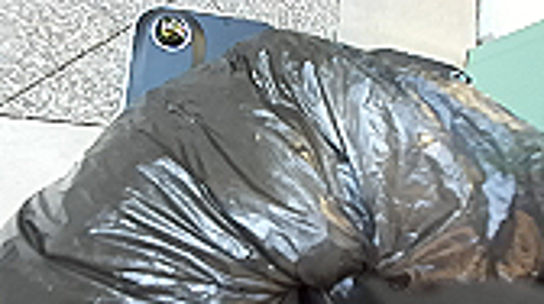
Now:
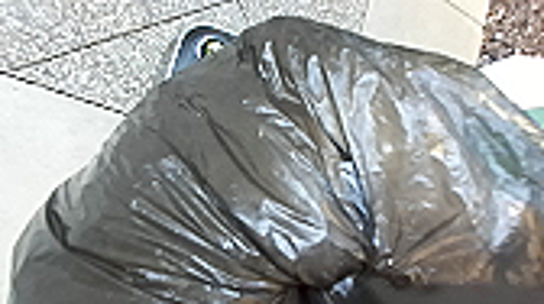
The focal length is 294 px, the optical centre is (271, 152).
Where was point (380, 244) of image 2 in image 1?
moved
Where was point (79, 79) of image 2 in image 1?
[60, 102]
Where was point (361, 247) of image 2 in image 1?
moved
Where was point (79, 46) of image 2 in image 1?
[52, 71]
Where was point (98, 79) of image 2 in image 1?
[79, 98]
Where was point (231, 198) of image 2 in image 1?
moved
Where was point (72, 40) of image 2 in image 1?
[44, 66]
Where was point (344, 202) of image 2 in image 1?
moved
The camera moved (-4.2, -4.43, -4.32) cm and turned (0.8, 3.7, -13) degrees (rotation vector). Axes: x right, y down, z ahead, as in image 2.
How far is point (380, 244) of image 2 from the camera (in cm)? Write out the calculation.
Match in image 1: it moved, so can't triangulate
Estimated depth ≈ 11.0 cm
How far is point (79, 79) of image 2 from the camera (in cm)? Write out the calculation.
Match in image 1: (60, 102)
Lens distortion: small
With the camera's turn undone = (60, 102) rotated by (-0.8, -3.7, 13) degrees = (48, 53)
Disparity in x = 48 - 79 = -31 px
Pixels from centre = 48 - 271 = -223 px
Depth = (focal length × move right - pixels from centre × move ahead) / disparity = (294 × (-4.2) - (-223) × (-4.32)) / (-31) = (-1234.8 - 963.36) / (-31) = -2198.16 / (-31) = 70.9 cm
